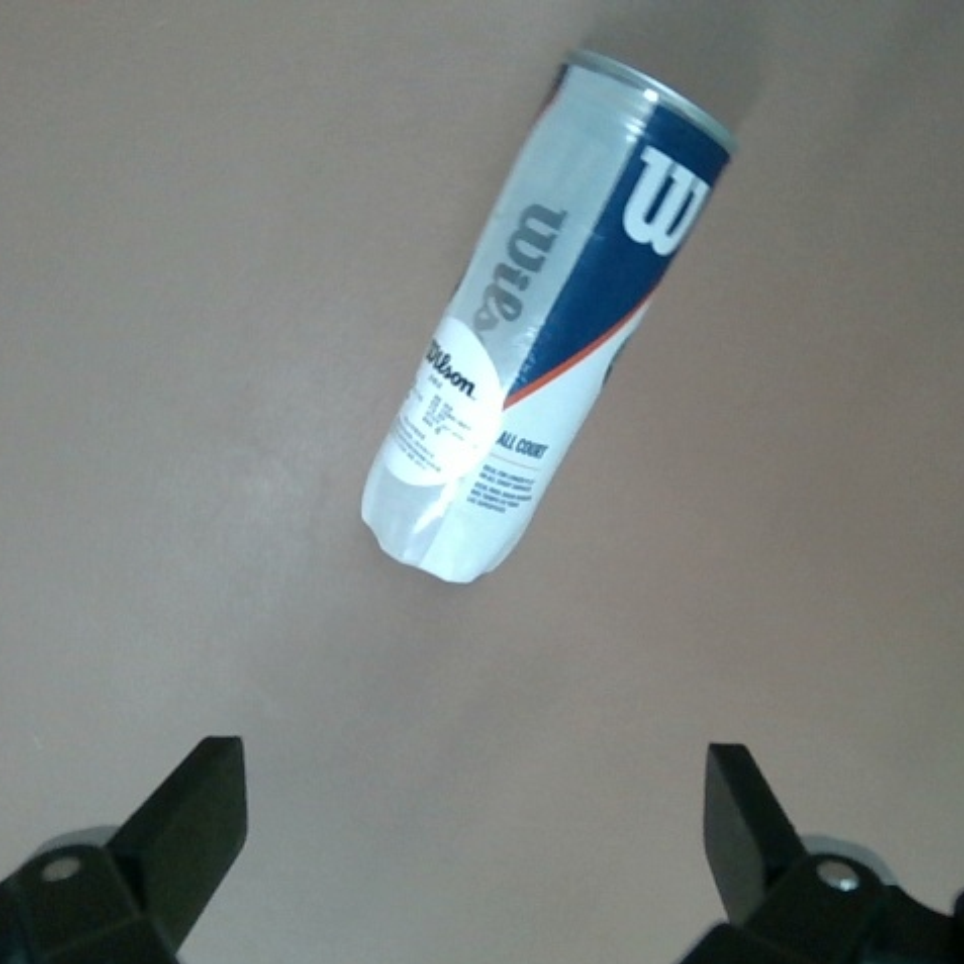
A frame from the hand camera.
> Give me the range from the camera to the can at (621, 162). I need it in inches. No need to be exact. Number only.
11
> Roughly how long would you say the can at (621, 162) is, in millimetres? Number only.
206
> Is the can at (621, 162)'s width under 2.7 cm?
Nope
